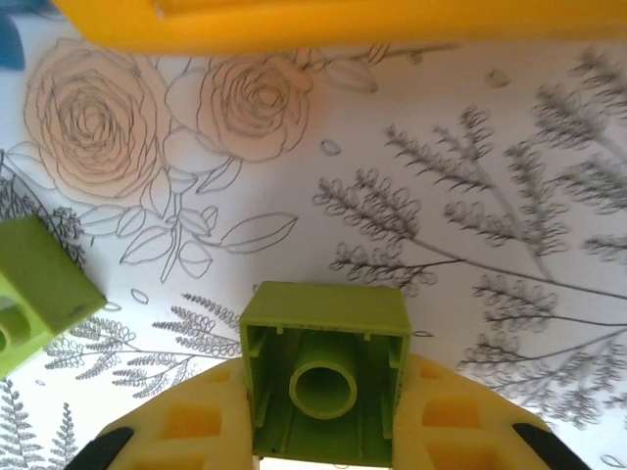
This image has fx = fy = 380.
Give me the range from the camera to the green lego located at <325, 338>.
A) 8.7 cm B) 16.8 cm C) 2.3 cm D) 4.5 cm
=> A
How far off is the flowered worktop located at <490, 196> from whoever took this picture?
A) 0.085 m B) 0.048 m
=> A
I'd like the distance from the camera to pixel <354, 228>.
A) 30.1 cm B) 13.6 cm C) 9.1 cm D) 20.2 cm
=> C
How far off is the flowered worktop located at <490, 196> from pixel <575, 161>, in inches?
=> 0.7 in
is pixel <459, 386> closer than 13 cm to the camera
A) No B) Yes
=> B
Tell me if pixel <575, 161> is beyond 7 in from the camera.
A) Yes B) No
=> B
